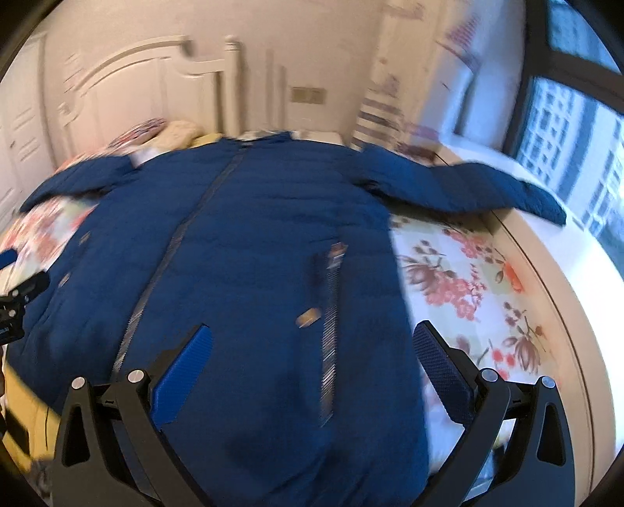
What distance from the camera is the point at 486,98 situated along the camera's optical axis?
1.754 ft

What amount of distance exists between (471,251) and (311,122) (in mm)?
1094

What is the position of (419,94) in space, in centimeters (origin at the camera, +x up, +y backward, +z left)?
(38.9, -43.8, -25.1)

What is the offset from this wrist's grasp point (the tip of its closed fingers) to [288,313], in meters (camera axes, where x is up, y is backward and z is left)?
(-0.012, -0.076, 0.023)

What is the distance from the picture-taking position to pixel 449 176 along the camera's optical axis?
1.264 ft

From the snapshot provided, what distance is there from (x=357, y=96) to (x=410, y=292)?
1144mm

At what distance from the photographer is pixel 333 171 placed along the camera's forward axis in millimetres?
390

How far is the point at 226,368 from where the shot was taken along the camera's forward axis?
0.537ft

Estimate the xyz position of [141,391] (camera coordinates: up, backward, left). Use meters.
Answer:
(-0.043, -0.054, 0.056)

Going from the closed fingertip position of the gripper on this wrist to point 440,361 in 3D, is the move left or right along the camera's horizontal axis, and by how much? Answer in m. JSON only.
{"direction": "right", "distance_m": 0.048}

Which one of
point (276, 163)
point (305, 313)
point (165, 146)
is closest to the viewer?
point (305, 313)

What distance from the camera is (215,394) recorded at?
0.486 ft

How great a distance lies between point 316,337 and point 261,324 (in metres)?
0.047

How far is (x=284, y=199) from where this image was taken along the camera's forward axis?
32.2 cm

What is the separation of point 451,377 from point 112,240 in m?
0.399

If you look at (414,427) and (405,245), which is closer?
(414,427)

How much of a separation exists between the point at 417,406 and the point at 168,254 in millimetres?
296

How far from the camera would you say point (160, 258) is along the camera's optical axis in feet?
0.795

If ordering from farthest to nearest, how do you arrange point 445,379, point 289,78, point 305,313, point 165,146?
1. point 289,78
2. point 165,146
3. point 305,313
4. point 445,379

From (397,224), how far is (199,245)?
270 millimetres

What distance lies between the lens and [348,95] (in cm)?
100.7

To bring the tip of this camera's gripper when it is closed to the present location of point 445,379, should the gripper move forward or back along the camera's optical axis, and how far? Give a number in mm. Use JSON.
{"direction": "back", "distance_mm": 57}

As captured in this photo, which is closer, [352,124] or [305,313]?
[305,313]

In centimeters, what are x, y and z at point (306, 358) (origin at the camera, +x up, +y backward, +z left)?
(-7.9, -17.8, 0.6)

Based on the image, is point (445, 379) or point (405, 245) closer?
point (445, 379)

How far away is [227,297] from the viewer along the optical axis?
211 mm

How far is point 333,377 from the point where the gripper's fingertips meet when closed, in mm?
69
